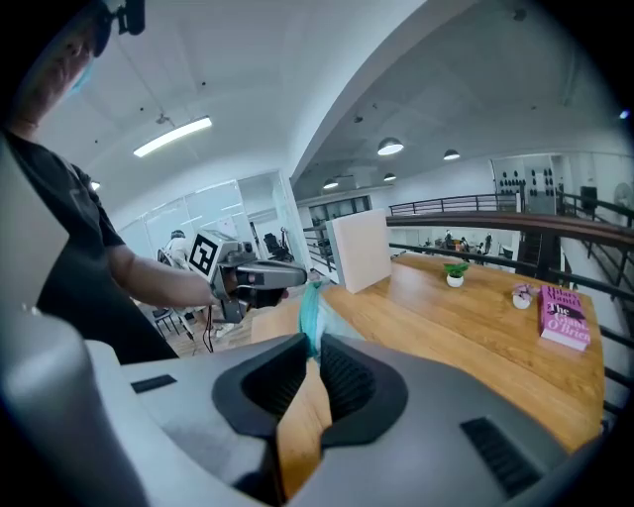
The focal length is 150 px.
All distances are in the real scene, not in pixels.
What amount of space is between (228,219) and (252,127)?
1892 mm

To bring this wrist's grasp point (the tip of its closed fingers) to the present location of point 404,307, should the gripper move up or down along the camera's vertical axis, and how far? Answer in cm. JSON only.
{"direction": "down", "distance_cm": 11.0}

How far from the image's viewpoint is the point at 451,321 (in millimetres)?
322

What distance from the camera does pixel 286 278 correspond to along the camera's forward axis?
0.702 feet

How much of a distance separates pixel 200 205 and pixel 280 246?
3017mm

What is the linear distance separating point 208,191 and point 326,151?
3584 mm

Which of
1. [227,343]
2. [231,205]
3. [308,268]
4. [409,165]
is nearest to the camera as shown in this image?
[227,343]

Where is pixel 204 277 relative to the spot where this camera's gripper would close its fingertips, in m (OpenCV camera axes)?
(-0.174, -0.023, 0.101)

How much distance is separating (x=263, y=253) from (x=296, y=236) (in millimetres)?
2560

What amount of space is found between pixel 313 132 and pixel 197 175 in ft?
7.736

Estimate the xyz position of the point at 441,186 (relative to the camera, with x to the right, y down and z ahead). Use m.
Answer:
(4.563, -2.662, 4.235)

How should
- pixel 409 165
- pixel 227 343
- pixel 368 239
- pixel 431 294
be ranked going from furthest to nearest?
pixel 409 165 > pixel 227 343 > pixel 368 239 > pixel 431 294

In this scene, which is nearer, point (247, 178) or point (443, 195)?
point (247, 178)

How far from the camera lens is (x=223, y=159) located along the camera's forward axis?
229.9 cm

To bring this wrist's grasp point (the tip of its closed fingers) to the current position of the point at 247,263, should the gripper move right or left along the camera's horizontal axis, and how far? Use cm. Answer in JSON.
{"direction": "left", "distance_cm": 11.0}

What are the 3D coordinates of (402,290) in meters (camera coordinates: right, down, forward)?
(0.341, 0.125, 0.541)

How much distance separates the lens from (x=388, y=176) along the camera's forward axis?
526.7 cm

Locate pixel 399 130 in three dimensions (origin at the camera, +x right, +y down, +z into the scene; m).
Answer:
(2.318, -3.613, 3.096)

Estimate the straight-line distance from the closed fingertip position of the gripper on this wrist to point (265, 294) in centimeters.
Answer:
18.8

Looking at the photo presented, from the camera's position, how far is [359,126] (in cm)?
291.8

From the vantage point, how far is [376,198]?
6.309m

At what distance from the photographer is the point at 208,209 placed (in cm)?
239.4

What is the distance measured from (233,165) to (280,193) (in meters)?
1.166

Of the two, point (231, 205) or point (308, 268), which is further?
point (308, 268)

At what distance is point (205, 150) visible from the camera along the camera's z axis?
6.893ft

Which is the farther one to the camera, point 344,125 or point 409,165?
point 409,165

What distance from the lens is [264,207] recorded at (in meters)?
4.799
